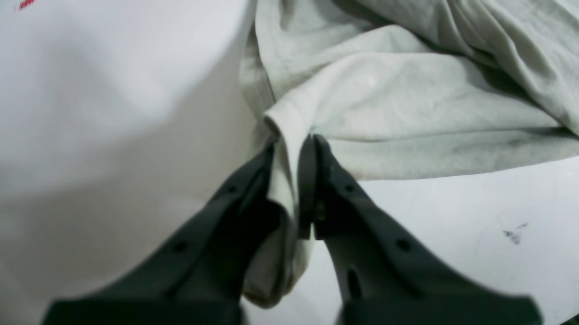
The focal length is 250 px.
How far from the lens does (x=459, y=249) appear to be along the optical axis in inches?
7.95

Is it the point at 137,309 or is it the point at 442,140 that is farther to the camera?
the point at 442,140

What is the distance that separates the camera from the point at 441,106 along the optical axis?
0.552 ft

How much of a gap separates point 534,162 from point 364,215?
0.634 ft

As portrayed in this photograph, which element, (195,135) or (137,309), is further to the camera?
(195,135)

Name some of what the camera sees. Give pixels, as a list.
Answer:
- cloth [284, 148]

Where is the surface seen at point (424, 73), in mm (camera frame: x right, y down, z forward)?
(89, -62, 167)

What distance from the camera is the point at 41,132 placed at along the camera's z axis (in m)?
0.228

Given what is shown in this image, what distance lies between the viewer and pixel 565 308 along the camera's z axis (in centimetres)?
19.3

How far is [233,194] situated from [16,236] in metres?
0.298

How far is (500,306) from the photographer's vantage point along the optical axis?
3.9cm

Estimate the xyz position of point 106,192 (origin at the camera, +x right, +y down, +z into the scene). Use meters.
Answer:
(-0.175, 0.026, 0.227)

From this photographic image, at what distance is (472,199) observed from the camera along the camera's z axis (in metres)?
0.197

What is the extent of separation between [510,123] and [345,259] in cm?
16.9

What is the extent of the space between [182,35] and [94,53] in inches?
3.39

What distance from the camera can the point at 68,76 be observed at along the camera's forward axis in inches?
8.87

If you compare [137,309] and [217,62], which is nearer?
[137,309]

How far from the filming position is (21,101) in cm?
22.9
